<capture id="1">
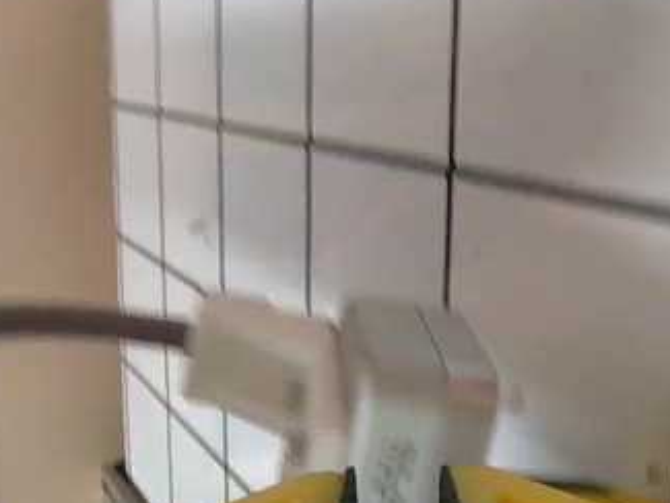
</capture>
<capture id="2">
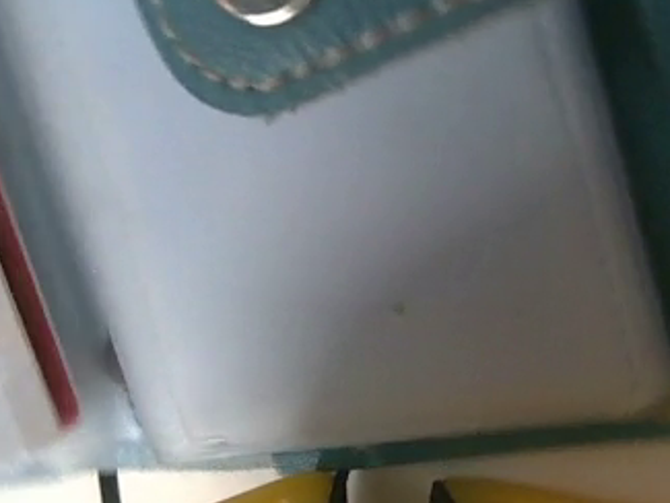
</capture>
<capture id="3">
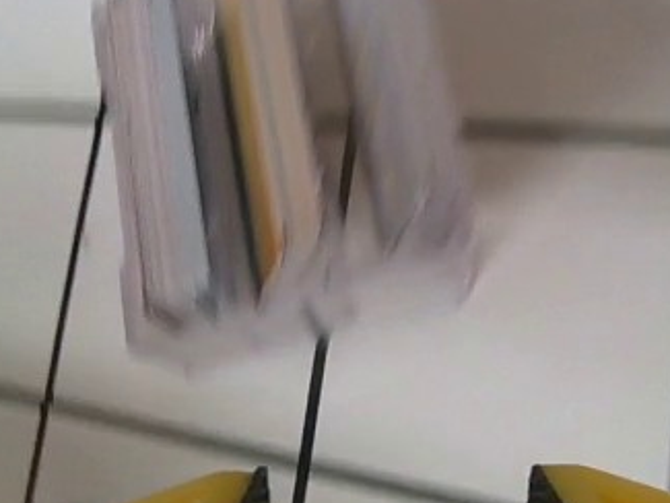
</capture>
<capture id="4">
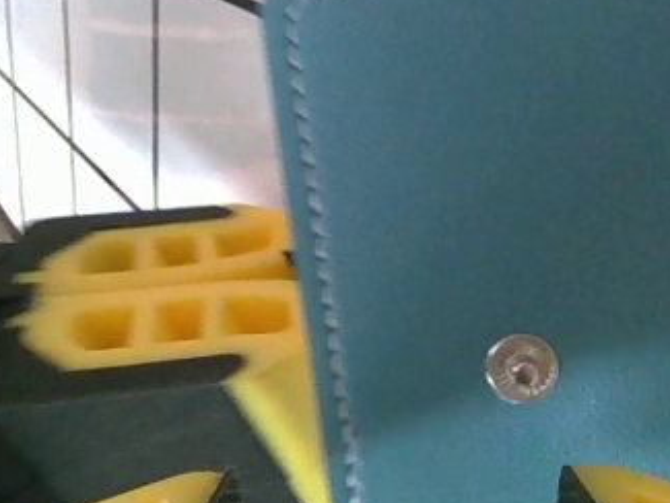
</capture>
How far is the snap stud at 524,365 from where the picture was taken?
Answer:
10 cm
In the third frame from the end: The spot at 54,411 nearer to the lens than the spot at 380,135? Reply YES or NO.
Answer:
NO
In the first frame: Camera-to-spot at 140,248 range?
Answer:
59 cm
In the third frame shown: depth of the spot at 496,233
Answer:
22 cm
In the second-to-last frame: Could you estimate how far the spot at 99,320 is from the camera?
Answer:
28 cm
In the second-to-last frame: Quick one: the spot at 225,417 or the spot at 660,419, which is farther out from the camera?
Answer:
the spot at 225,417
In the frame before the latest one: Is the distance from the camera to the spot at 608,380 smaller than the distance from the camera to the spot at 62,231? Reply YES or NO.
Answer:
YES
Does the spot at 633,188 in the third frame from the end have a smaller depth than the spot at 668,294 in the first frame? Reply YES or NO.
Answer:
YES
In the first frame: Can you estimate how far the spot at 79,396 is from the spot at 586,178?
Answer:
60 cm
